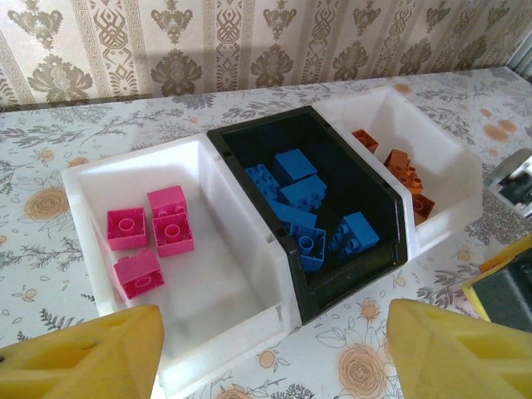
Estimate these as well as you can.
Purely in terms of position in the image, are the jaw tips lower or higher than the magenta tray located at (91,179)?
lower

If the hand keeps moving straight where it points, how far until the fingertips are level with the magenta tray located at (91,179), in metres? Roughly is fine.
0.17 m

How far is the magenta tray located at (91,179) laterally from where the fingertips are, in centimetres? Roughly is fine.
left: 14 cm

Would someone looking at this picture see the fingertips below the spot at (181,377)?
no

